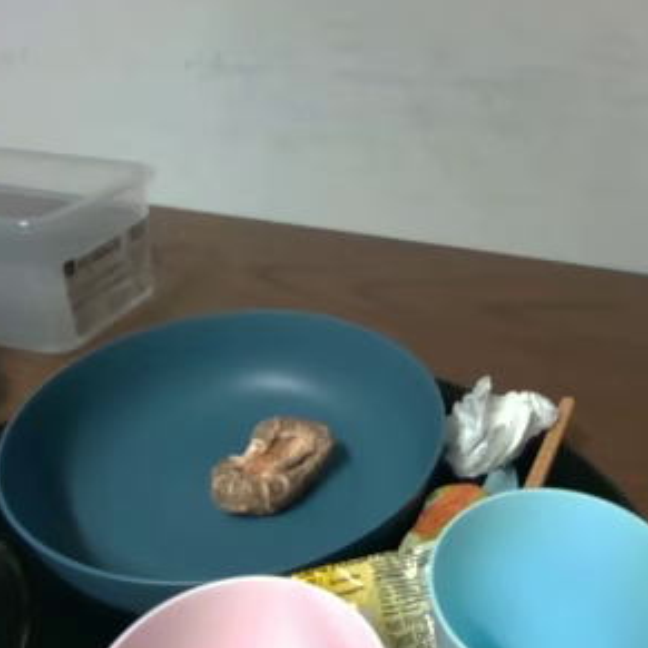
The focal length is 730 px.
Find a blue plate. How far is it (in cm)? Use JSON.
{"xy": [119, 437], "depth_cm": 37.9}
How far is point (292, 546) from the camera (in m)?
0.322
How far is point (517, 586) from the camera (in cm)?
25.2
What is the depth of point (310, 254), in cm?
63.1
